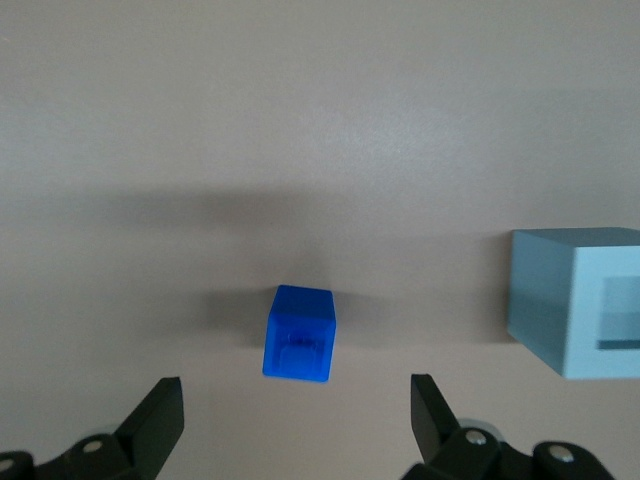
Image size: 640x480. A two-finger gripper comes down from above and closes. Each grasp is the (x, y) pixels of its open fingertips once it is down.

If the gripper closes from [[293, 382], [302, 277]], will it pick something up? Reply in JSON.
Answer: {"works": true}

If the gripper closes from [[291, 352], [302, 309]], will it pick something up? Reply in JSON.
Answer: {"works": false, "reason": "too_narrow"}

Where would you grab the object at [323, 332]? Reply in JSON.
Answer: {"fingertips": [[254, 326], [345, 336]]}

